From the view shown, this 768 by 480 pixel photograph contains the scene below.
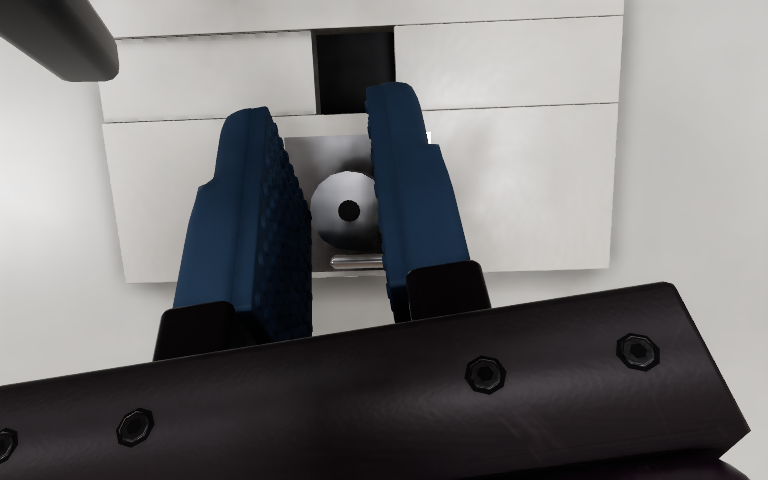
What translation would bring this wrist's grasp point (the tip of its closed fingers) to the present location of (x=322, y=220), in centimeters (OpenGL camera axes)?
(-0.4, -1.5, -1.2)

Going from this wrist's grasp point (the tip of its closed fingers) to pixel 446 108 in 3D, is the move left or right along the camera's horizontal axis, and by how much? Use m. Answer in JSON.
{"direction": "right", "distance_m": 0.033}

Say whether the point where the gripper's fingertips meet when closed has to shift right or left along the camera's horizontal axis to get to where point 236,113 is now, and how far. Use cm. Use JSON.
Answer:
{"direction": "left", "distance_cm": 2.0}

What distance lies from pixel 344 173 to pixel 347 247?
0.020m

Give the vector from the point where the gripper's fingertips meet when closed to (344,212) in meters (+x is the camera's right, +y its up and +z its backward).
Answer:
(0.001, -0.012, -0.012)

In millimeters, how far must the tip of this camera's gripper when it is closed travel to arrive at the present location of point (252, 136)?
25

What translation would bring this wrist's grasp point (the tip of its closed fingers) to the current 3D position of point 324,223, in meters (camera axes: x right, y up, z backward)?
(-0.004, -0.015, -0.012)

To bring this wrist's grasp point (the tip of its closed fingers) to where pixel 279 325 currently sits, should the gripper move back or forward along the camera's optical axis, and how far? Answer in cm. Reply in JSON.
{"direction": "back", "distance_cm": 3.5}

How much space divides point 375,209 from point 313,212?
0.054 feet

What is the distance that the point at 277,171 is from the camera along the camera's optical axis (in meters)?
0.111

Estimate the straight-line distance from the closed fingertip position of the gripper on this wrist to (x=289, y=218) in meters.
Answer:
0.022

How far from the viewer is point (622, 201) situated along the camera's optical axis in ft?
0.668

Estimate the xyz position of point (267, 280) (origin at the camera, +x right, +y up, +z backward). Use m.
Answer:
(-0.020, -0.007, -0.091)

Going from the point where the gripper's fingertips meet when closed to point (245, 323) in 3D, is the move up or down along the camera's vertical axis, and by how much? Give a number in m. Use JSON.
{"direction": "down", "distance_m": 0.033}

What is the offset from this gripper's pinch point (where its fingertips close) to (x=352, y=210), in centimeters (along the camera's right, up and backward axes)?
(0.3, -1.2, -1.2)

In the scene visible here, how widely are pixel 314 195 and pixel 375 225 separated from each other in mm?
18

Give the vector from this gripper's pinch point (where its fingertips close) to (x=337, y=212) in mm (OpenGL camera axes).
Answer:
(0, -12, -11)

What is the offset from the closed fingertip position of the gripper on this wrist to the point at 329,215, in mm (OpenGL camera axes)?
(-3, -13, -11)

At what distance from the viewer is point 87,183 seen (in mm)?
207

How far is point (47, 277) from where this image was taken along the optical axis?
0.216 m
